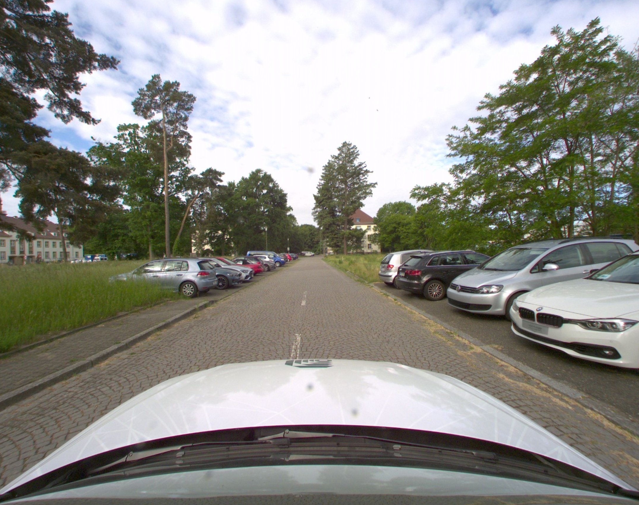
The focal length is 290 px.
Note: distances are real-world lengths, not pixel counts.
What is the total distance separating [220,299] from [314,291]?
3.54m

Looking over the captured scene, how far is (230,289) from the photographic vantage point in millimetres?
13216

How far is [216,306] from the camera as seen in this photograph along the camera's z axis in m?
8.81

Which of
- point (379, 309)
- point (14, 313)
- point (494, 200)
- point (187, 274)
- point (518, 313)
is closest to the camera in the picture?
point (518, 313)

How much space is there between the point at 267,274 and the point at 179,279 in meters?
11.7

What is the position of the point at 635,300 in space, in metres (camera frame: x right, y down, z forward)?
(3.70, 0.56, 3.57)

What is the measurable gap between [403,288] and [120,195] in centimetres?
1223

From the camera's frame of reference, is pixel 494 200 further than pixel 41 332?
Yes

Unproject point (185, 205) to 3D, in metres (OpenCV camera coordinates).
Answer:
(-27.40, -9.38, 56.74)

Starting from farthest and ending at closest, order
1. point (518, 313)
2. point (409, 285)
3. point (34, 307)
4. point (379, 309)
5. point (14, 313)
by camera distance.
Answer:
point (409, 285)
point (379, 309)
point (34, 307)
point (14, 313)
point (518, 313)

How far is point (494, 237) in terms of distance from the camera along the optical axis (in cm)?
1434

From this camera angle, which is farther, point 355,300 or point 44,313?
point 355,300

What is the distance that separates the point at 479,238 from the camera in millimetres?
12486

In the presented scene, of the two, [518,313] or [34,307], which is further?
[34,307]

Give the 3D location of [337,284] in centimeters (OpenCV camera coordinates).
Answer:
(81, 148, 1356)

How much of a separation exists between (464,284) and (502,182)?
927cm

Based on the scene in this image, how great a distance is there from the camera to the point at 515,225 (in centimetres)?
1440

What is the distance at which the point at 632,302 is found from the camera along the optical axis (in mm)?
3564

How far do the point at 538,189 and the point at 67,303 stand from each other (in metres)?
17.4

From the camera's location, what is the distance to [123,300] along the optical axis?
7.34 metres

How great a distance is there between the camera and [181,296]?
9.79m

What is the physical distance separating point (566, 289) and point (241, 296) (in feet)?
30.3

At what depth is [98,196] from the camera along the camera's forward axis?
1231cm
